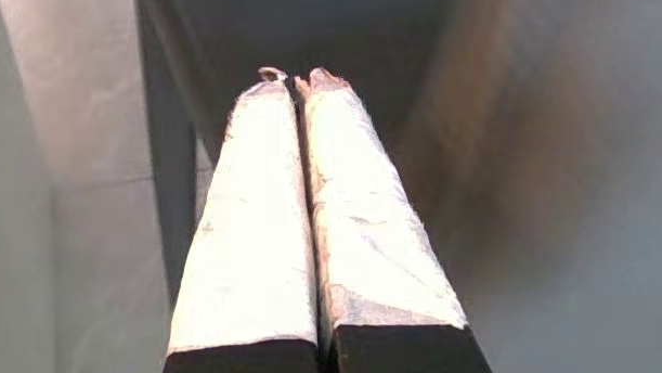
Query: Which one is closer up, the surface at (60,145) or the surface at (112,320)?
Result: surface at (112,320)
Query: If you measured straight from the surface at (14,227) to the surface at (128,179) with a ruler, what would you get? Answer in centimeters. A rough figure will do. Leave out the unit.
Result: 35
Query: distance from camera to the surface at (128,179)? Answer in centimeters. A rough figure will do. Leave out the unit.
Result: 106
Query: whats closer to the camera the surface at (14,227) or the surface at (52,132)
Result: surface at (14,227)
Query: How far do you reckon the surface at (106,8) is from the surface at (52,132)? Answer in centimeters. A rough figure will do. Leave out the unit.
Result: 36
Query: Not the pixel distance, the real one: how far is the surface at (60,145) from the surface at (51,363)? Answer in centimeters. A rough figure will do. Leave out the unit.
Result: 40
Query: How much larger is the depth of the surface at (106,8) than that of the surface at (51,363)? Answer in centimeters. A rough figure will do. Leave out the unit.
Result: 52
